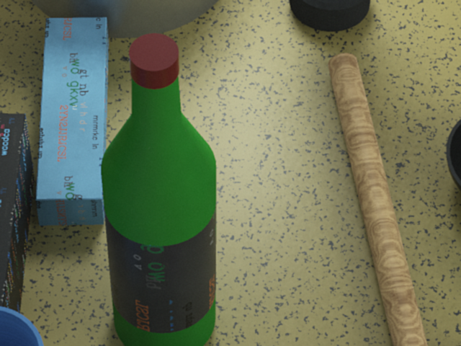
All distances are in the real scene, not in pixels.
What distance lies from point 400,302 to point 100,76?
0.309 m

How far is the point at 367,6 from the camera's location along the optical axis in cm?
140.3

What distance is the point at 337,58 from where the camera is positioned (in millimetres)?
1355

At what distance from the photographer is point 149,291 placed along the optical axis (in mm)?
1135

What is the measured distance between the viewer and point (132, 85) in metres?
1.008

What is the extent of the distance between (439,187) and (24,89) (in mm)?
349

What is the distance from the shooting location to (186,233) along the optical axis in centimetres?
108.7

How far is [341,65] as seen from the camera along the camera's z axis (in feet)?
4.425

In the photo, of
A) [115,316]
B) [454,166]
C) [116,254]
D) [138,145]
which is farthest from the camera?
[454,166]

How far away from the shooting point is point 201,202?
1.072 metres

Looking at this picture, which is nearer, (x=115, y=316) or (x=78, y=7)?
(x=115, y=316)

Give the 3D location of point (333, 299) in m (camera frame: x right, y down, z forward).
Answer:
(0.078, 0.095, 1.243)

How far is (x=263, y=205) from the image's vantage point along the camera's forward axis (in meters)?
1.295

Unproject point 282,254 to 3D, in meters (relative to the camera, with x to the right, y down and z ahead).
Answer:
(0.040, 0.063, 1.267)

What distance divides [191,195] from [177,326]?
0.147 metres

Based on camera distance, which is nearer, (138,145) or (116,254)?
(138,145)

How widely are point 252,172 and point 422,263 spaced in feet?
0.509

